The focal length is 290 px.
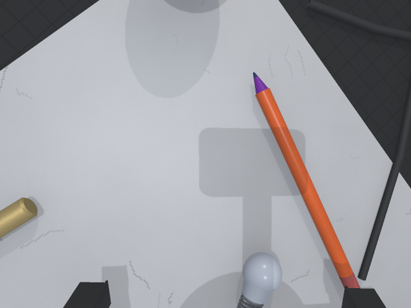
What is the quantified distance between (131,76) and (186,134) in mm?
39

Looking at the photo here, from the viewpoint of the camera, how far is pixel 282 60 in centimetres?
15.0

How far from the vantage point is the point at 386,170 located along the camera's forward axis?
159 mm

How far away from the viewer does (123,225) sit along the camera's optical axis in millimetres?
146

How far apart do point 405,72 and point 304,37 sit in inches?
2.44

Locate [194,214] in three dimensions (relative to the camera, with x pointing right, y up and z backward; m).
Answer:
(-0.005, -0.031, -0.149)

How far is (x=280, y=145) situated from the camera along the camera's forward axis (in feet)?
0.481

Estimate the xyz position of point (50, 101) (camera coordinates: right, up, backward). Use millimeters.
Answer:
(-73, 25, -141)

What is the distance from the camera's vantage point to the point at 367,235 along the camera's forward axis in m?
0.159

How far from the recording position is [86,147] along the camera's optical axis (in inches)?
5.63

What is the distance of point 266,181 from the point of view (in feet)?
0.499

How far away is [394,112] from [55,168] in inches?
7.09

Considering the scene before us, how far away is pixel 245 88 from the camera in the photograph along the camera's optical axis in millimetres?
149

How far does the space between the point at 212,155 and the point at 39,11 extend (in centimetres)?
10.5

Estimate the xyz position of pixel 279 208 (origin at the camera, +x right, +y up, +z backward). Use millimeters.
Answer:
(40, -29, -153)

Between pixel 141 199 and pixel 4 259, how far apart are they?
0.068 metres

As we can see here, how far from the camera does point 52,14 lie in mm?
139
